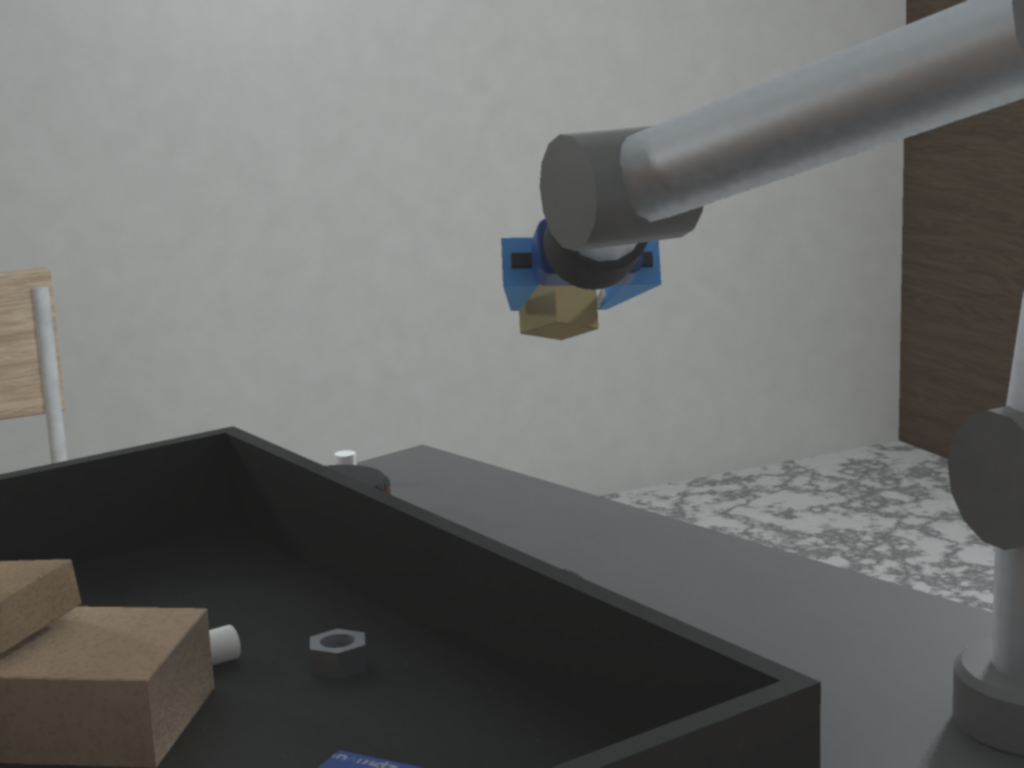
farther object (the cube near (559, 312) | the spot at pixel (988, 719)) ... The cube near (559, 312)
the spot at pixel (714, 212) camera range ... 4.19 m
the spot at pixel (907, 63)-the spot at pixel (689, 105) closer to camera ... The spot at pixel (907, 63)
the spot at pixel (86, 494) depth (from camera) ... 1.16 m
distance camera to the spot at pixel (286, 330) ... 3.77 m
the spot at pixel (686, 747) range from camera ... 0.72 m
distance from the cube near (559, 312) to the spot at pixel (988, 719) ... 0.52 m
